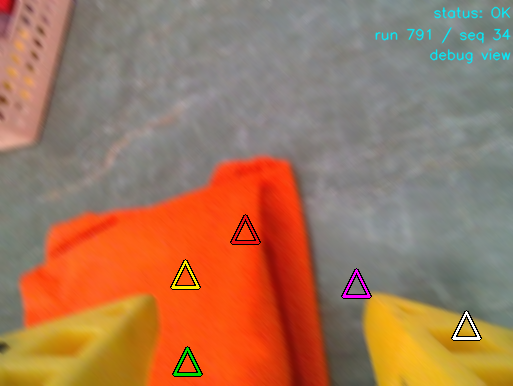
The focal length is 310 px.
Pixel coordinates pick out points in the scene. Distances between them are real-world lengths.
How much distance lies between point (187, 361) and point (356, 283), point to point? 9 cm
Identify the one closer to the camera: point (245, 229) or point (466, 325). point (466, 325)
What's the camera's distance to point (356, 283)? 15 cm
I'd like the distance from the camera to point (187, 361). 14 cm
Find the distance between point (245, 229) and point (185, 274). 4 cm
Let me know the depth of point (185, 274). 16 cm
